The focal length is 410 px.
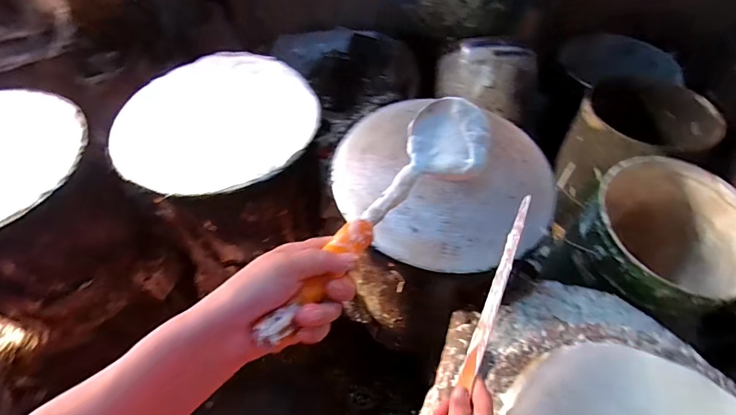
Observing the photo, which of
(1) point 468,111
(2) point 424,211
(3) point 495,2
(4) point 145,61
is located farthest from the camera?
(4) point 145,61

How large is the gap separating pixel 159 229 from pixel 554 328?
1032 millimetres

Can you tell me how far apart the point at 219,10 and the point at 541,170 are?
1.162 metres

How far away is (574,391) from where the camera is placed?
0.540 m

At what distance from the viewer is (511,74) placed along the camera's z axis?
1034mm

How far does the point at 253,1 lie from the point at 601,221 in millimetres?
1232

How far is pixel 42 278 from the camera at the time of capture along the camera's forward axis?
0.818 m

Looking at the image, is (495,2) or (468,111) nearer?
(468,111)

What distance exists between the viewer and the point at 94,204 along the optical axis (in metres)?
0.838

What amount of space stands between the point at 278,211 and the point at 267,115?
19.7 centimetres

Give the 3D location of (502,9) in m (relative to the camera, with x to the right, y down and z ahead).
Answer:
(0.337, -0.498, 1.024)

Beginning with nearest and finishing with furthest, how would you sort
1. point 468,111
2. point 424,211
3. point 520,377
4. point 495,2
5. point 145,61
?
1. point 468,111
2. point 520,377
3. point 424,211
4. point 495,2
5. point 145,61

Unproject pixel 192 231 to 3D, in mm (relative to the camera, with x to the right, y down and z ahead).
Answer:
(-368, 50, 857)

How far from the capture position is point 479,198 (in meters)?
0.688

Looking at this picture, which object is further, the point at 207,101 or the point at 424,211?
the point at 207,101

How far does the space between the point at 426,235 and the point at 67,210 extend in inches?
26.36

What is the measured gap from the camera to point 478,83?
106.6cm

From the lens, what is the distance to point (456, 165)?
1.635ft

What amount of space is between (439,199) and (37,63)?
1.065 meters

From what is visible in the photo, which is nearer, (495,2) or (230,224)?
(230,224)

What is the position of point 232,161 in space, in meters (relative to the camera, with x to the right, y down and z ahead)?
(-0.252, -0.085, 0.758)

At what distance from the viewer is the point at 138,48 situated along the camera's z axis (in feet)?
3.635

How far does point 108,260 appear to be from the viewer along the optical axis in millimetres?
922
